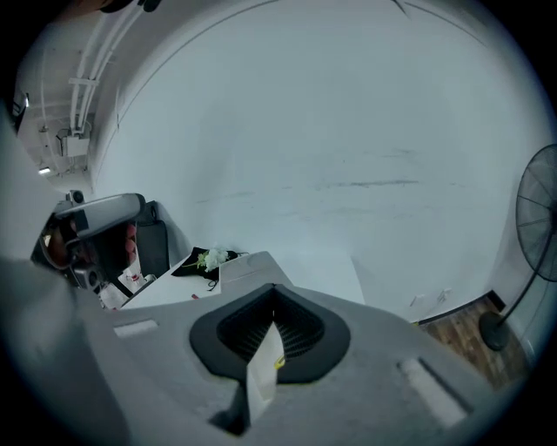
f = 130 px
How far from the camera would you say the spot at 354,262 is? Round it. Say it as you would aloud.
fifty-three centimetres
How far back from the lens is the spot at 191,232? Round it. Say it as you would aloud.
seventy-six centimetres
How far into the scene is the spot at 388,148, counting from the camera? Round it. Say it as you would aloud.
thirty-five centimetres
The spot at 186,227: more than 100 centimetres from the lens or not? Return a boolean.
false
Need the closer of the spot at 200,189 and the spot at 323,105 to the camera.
the spot at 323,105
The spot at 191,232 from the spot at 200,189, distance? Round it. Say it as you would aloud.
thirty-one centimetres
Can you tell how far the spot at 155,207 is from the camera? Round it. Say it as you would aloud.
eighty-one centimetres
